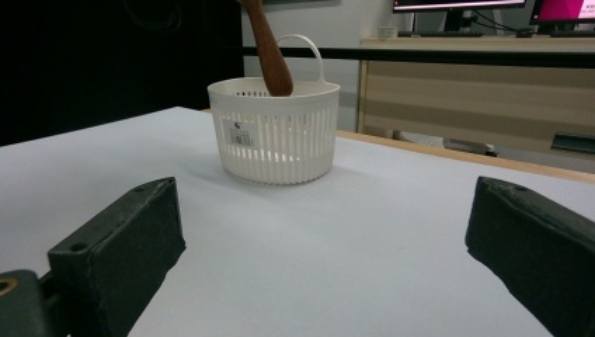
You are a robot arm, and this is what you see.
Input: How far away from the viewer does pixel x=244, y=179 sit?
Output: 36.3 centimetres.
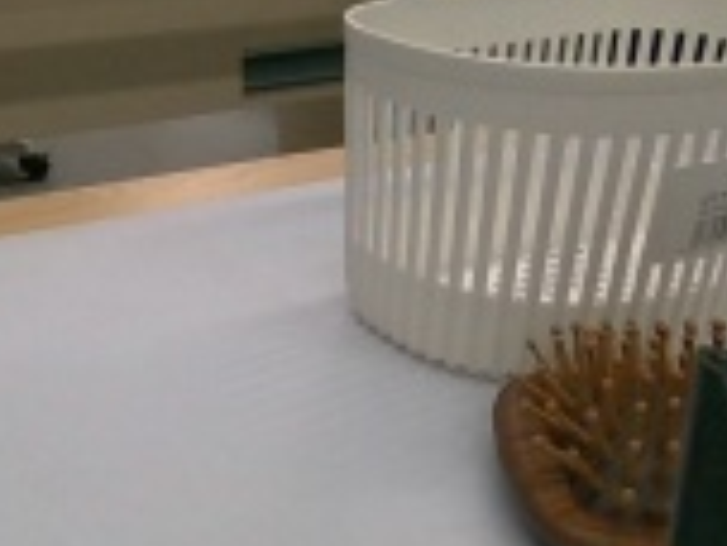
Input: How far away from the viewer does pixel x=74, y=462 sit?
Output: 27.8 centimetres.
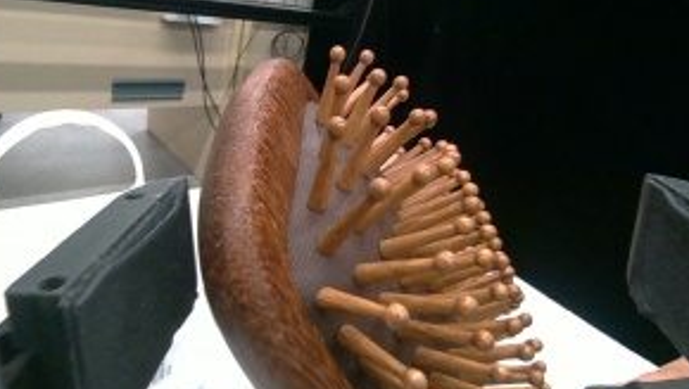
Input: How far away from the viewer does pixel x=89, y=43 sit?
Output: 133.1 centimetres.
